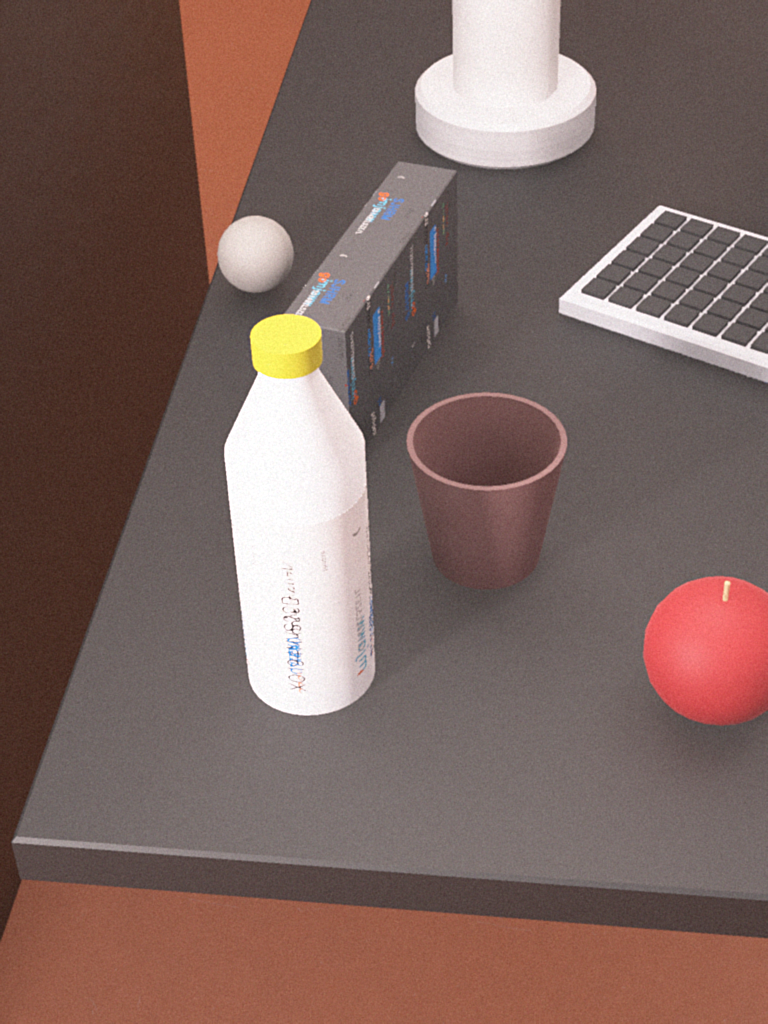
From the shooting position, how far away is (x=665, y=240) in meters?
1.178

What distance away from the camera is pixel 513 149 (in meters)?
1.270

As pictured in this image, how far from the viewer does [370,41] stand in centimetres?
144.5

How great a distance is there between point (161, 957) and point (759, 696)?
1.061 metres

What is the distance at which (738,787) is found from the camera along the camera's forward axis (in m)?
0.842

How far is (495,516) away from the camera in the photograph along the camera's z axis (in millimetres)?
907

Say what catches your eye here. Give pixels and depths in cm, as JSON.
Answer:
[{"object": "box", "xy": [386, 290], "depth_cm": 101.9}, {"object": "cup", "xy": [486, 454], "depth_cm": 96.9}]

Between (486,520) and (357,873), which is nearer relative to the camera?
(357,873)

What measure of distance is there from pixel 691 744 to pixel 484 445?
0.199 m

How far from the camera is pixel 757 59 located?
55.14 inches

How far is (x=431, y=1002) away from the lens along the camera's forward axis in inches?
67.58

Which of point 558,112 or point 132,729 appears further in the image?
point 558,112

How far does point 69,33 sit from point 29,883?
852 mm

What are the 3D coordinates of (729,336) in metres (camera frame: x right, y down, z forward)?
(0.204, -0.104, 1.089)

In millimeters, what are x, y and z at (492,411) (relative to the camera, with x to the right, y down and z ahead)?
(56, -52, 956)

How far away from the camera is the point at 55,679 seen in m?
1.921

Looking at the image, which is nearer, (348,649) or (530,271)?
(348,649)

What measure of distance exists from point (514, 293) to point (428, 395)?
121 millimetres
